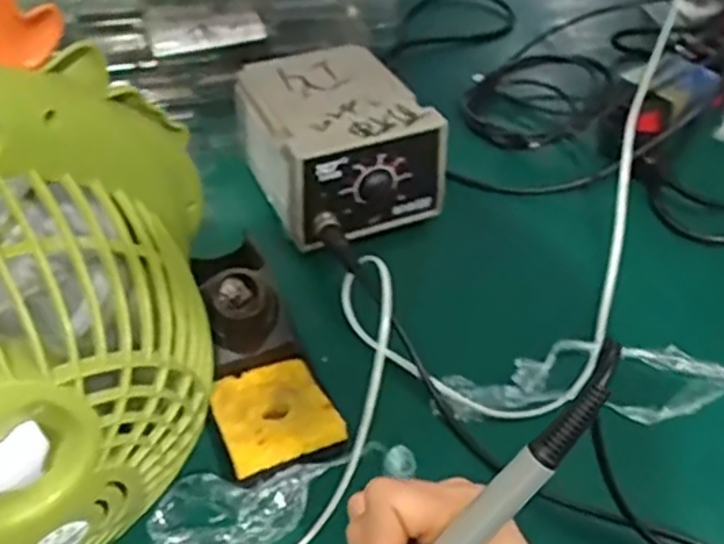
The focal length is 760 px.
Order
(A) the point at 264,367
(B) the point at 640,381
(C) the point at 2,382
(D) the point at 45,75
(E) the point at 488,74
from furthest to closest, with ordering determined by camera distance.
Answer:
(E) the point at 488,74 > (B) the point at 640,381 > (A) the point at 264,367 > (D) the point at 45,75 > (C) the point at 2,382

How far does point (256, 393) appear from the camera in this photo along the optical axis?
444 mm

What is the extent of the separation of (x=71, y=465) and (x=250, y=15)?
18.22 inches

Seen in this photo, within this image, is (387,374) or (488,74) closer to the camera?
(387,374)

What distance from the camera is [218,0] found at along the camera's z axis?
23.84 inches

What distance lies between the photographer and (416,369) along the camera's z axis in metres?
0.483

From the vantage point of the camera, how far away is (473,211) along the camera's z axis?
23.89 inches

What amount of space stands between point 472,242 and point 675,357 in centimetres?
17.5

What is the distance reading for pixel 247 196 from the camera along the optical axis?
0.600 meters

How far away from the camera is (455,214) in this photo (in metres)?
0.608

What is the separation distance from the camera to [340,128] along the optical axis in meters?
0.519

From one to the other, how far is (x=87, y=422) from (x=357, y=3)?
0.508 meters

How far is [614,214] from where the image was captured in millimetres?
561

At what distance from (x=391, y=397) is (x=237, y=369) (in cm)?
9.8

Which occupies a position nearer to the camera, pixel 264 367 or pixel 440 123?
pixel 264 367

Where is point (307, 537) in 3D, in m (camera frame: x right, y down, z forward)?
(-0.029, 0.142, 0.408)

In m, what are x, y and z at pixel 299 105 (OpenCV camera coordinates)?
(-0.045, -0.119, 0.546)

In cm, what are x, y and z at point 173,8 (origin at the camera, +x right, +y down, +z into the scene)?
(-14.9, -20.8, 60.1)

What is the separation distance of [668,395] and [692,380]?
0.71 inches

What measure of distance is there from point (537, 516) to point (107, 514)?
24.3 centimetres

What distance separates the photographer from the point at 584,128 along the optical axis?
66.3cm

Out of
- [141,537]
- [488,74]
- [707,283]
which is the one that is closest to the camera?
[141,537]

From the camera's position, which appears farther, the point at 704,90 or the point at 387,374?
the point at 704,90
